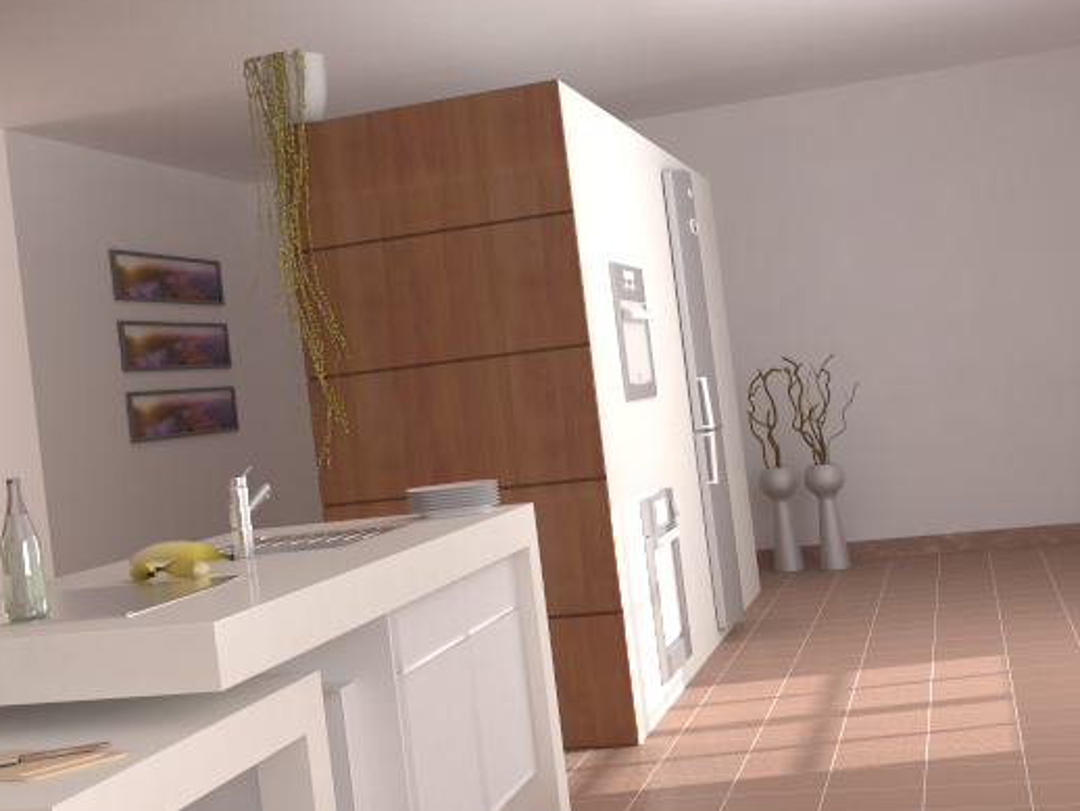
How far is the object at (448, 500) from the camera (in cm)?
458.0
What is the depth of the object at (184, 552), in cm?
359.9
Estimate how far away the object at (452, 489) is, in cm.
458.1
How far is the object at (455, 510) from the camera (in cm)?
457.9
